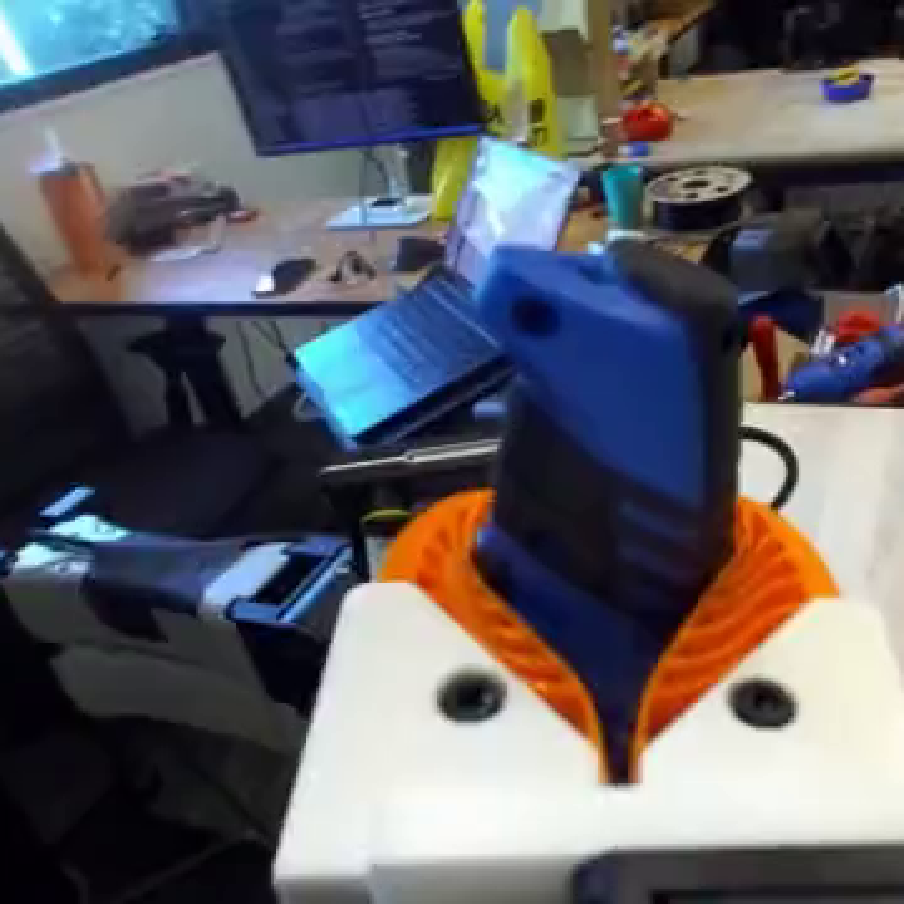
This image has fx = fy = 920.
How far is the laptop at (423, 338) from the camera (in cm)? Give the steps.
Real size ≈ 42.3 cm
Opposite edges: (339, 434), (573, 169)
Size in the image = √((573 − 339)² + (434 − 169)²) = 354 px
Distance = focal length × real size ÷ size in the image = 920 × 42.3 ÷ 354 = 109.9 cm
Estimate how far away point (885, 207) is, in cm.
310.4
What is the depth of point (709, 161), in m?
2.14
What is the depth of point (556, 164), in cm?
113.3
